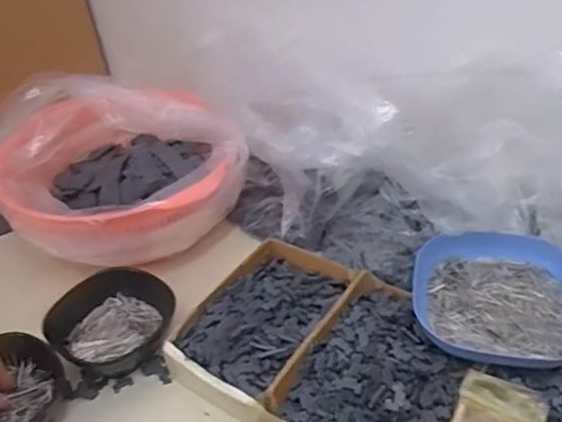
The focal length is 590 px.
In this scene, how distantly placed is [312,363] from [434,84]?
1.018 ft

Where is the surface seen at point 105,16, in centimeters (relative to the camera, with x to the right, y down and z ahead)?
(-24.1, -26.8, 82.1)

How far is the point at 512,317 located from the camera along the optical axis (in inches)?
19.42

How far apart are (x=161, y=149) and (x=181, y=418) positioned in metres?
0.299

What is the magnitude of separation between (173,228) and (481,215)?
0.972 feet

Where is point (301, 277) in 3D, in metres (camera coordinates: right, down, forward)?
(0.020, 0.065, 0.584)

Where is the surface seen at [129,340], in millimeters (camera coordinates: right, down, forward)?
(-138, 118, 555)

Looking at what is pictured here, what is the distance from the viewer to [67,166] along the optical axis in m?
0.716

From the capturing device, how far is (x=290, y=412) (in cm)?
45.9

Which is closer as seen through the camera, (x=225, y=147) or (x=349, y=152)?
(x=349, y=152)

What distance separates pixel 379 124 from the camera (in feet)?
1.774

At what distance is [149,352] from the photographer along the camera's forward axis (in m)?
0.536

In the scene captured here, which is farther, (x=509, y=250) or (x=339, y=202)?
(x=339, y=202)

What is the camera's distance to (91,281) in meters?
0.588

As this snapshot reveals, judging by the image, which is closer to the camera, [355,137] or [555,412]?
[555,412]

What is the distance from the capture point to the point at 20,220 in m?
0.573

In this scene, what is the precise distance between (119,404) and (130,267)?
13.2 cm

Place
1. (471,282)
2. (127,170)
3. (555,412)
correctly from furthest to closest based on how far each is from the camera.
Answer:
(127,170), (471,282), (555,412)

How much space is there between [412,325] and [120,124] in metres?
0.392

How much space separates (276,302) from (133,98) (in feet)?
0.981

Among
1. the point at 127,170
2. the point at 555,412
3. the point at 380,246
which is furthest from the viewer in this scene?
the point at 127,170

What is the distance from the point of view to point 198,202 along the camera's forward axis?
0.574 meters

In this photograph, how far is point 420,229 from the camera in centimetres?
59.1
